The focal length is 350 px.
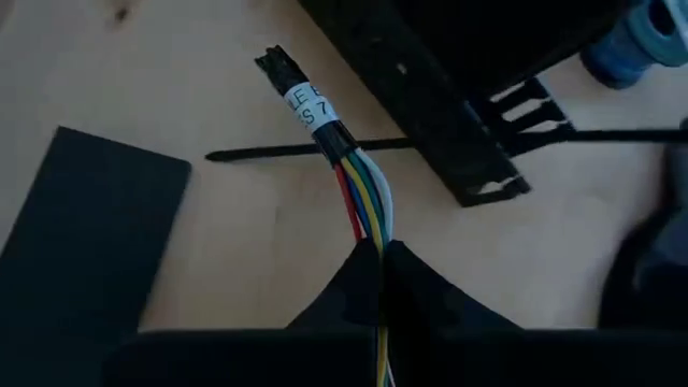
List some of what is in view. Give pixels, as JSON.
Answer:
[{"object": "cables", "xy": [363, 200]}]

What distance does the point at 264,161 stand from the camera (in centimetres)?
16.9

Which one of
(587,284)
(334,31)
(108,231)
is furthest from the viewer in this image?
(587,284)

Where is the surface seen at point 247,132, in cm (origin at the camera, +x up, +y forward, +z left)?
(3.0, 16.8, 4.7)

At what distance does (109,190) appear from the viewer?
0.479 feet

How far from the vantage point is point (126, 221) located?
14.6 centimetres

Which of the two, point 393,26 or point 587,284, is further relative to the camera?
point 587,284

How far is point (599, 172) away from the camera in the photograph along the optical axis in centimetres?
23.7

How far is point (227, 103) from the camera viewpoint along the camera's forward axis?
0.168 meters

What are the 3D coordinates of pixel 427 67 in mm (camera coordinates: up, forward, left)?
(57, 156, -37)

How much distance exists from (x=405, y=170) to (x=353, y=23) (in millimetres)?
80

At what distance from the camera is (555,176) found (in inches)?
8.85

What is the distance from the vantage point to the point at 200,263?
0.153m

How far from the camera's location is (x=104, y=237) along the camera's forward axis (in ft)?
0.470

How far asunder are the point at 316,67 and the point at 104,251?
0.131 meters

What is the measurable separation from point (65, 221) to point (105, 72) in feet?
0.220

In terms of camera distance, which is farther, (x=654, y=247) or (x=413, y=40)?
(x=654, y=247)

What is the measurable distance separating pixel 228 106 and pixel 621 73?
266 millimetres
